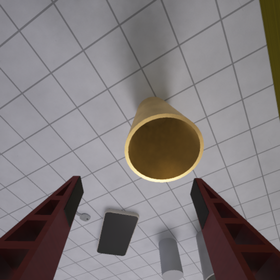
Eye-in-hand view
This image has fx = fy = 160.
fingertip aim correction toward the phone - left 2 in, then down 10 in
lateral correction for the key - left 4 in
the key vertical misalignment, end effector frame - down 8 in
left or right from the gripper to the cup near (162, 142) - right
